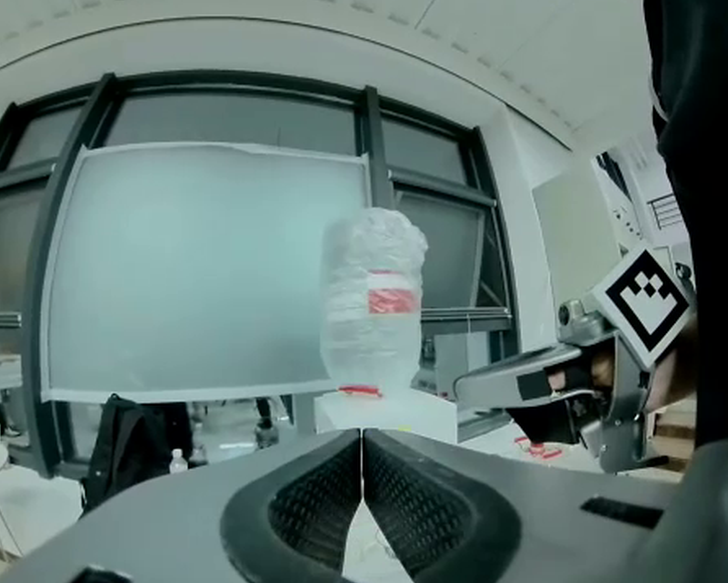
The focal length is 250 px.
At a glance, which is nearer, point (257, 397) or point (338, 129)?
point (257, 397)

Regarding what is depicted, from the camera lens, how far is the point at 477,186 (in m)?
1.86

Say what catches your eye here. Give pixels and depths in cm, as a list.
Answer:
- dispenser (384,410): 54.6 cm

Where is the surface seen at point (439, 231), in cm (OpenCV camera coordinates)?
(52.3, -42.2, 165.5)

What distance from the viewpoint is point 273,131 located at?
139.8cm

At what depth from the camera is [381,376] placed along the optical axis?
0.58 m

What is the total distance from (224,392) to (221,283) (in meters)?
0.53

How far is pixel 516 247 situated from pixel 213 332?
194.0cm

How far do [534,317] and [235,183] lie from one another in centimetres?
197.1

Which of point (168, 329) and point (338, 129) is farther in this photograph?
point (338, 129)

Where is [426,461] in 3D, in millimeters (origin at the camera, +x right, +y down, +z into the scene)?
(23, 60, 75)

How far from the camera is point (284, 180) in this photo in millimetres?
1310

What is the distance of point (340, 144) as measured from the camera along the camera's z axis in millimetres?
1546

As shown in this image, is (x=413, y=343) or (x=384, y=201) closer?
(x=413, y=343)

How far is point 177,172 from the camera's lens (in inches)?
43.11

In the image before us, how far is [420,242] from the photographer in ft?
2.27

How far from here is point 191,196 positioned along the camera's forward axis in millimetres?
1108

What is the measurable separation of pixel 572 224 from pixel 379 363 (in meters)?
1.47
